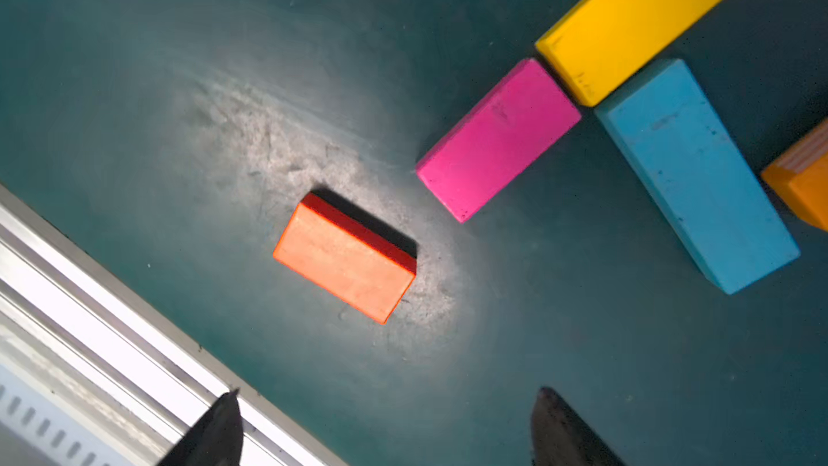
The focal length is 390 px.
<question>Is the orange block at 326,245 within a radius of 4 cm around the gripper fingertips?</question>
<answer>no</answer>
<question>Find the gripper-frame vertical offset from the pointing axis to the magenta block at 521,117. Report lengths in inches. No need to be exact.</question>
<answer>2 in up</answer>
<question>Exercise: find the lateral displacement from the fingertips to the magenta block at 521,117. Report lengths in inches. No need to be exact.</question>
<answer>2 in to the right</answer>
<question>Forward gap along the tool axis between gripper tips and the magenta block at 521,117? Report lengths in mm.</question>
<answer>about 86 mm</answer>
